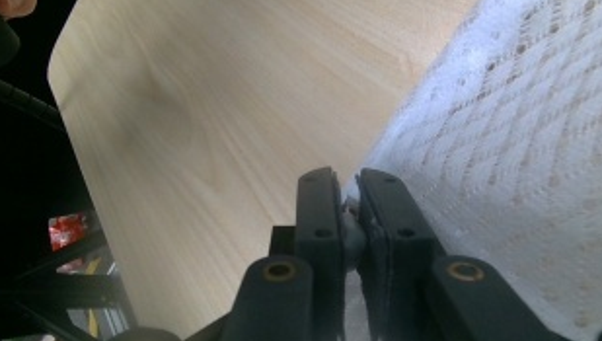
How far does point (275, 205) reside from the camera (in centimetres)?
14.7

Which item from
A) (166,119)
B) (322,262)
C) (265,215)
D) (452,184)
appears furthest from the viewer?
(166,119)

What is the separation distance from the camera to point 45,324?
120.3 cm

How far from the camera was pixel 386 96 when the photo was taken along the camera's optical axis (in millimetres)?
126

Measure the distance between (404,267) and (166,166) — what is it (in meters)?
0.149

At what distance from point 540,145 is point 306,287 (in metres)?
0.066

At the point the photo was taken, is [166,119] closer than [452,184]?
No

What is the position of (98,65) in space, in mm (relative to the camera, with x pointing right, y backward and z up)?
(-130, -275, 68)

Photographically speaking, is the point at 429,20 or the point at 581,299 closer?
the point at 581,299

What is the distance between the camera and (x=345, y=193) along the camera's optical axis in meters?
0.118

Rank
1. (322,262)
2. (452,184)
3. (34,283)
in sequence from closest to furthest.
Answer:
(322,262)
(452,184)
(34,283)

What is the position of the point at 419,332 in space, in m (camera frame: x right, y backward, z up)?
(0.022, -0.076, -0.029)

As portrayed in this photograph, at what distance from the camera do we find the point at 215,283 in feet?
0.522

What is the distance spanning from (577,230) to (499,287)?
0.039m

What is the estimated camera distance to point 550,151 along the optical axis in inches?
3.68

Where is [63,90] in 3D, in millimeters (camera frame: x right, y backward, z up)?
(-171, -307, 57)

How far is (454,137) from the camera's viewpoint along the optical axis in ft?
0.355

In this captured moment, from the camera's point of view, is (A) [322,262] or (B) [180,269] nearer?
(A) [322,262]

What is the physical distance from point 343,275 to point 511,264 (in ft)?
0.144

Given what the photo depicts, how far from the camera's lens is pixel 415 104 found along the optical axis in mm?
119

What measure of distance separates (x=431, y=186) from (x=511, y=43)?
4.1cm

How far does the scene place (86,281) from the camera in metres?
1.301

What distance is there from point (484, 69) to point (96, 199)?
21.1 cm
